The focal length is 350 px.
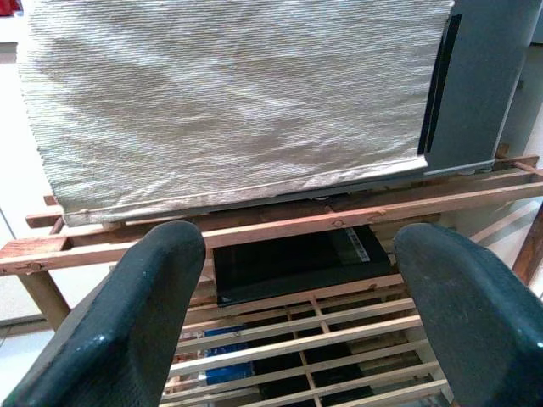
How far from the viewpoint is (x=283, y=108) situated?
12.42 inches

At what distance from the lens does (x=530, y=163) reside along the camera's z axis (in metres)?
0.460

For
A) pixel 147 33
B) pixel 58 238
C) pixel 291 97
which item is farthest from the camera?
pixel 58 238

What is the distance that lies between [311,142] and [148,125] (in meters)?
0.153

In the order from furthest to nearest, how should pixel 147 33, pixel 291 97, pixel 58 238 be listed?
pixel 58 238, pixel 291 97, pixel 147 33

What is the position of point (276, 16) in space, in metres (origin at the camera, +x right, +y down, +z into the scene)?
(0.001, -0.145, 0.267)

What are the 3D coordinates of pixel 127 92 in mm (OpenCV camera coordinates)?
(-120, -90, 281)

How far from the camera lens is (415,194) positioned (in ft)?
1.416

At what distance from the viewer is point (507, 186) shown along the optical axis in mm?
449

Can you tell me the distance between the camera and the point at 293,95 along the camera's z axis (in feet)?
1.019

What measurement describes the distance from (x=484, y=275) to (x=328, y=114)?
281 mm

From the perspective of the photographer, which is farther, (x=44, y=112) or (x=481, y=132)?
(x=481, y=132)

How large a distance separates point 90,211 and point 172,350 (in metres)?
0.292

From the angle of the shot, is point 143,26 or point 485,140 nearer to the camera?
point 143,26

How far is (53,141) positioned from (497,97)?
0.440 metres

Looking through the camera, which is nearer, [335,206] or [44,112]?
[44,112]

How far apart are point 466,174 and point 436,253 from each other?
43.4cm

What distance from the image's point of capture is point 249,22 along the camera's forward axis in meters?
0.265

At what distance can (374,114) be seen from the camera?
0.341m

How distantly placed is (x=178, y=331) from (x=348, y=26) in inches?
10.98

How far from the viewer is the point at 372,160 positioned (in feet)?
1.222

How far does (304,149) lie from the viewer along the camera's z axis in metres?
0.347

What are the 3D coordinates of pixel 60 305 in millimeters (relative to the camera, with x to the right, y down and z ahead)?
(-262, 126, 421)
